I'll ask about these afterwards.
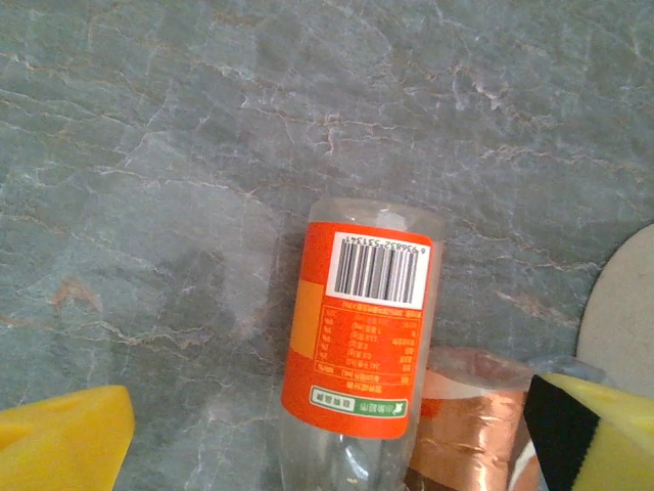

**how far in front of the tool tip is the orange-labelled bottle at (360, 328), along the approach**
4.9 cm in the pointing direction.

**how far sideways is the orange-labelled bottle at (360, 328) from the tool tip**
Estimate: 1.2 cm to the right.

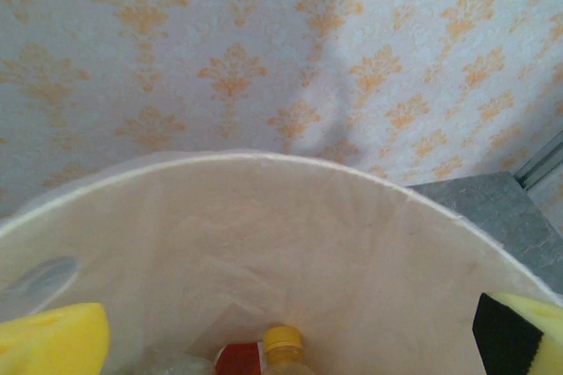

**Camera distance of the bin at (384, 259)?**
I'd estimate 19.7 cm.

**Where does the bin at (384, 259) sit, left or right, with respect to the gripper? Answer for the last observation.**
right

